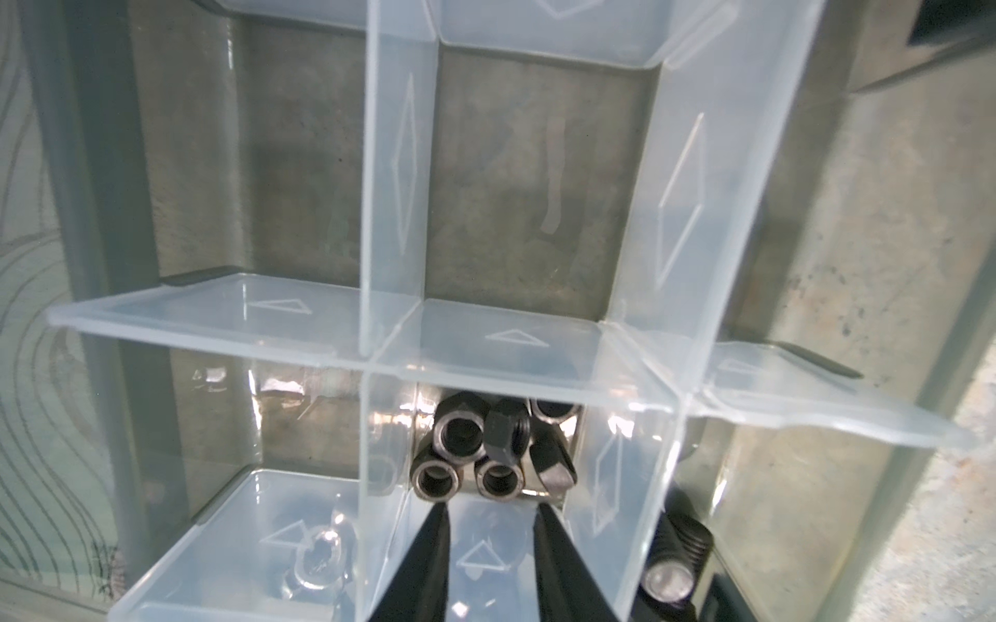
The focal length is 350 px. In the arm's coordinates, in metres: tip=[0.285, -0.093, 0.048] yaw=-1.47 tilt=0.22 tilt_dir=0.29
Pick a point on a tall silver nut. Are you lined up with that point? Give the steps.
Tall silver nut: pixel (461, 411)
Going straight down, the gripper lands at: (491, 459)
Error right in the picture ≈ -0.010 m
Error up in the picture ≈ 0.014 m
Picture right, in the arm's axes = (cos(yaw), sin(yaw)) = (cos(-1.47), sin(-1.47)) = (0.101, -0.995)
Picture up, in the arm's axes = (-sin(yaw), cos(yaw)) = (0.995, 0.101)
Move = error right * picture right + error up * picture up = -0.010 * (0.101, -0.995) + 0.014 * (0.995, 0.101) = (0.013, 0.011) m
New position = tip + move = (0.285, -0.093) + (0.013, 0.011) = (0.298, -0.082) m
Distance to move = sqrt(0.013^2 + 0.011^2) = 0.017 m
Lined up (within 0.02 m)? 0.017 < 0.02, so yes
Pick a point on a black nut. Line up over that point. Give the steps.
Black nut: pixel (506, 424)
Going straight down, the gripper lands at: (491, 459)
Error right in the picture ≈ 0.005 m
Error up in the picture ≈ 0.013 m
Picture right, in the arm's axes = (cos(yaw), sin(yaw)) = (cos(-1.47), sin(-1.47)) = (0.101, -0.995)
Picture up, in the arm's axes = (-sin(yaw), cos(yaw)) = (0.995, 0.101)
Move = error right * picture right + error up * picture up = 0.005 * (0.101, -0.995) + 0.013 * (0.995, 0.101) = (0.013, -0.004) m
New position = tip + move = (0.285, -0.093) + (0.013, -0.004) = (0.298, -0.097) m
Distance to move = sqrt(0.013^2 + (-0.004)^2) = 0.014 m
Lined up to begin with (within 0.02 m)? 0.014 < 0.02, so yes
